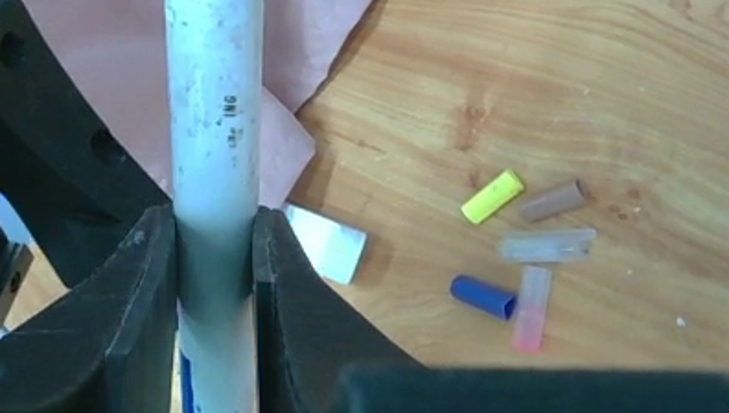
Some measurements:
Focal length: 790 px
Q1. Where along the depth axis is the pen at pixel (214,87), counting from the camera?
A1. 118 millimetres

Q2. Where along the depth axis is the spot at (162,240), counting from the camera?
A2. 124 millimetres

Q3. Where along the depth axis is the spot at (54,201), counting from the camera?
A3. 168 millimetres

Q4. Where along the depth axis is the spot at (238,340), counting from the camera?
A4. 144 millimetres

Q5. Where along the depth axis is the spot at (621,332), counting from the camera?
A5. 366 millimetres

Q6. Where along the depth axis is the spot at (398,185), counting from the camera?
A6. 445 millimetres

